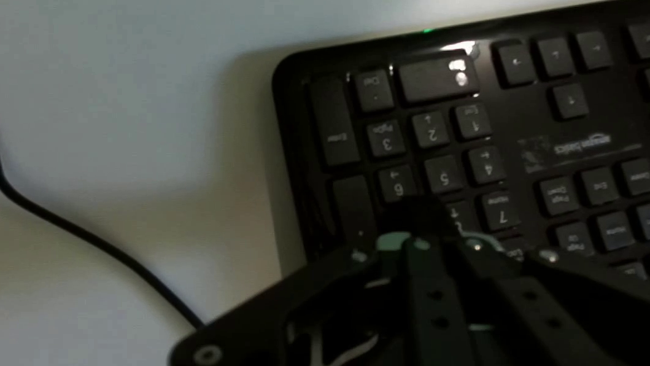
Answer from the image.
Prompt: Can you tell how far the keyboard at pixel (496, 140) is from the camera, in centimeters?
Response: 18.5 centimeters

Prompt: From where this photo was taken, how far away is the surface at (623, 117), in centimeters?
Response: 19.4 centimeters

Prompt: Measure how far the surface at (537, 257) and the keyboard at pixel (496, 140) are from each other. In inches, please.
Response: 3.1 inches

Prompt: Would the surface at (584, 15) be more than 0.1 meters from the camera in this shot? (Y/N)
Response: Y

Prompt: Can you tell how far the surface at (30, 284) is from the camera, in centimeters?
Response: 17.6 centimeters

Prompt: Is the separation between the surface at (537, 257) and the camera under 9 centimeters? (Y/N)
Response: N

